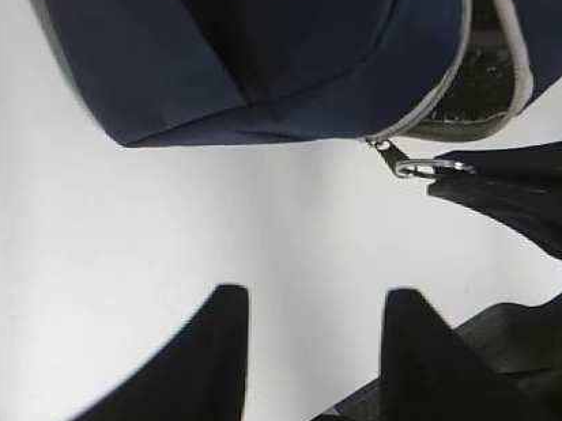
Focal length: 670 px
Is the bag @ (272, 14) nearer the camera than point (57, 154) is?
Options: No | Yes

Yes

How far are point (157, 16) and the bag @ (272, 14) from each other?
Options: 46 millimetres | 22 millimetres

46 millimetres

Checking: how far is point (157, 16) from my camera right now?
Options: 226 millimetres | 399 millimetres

226 millimetres

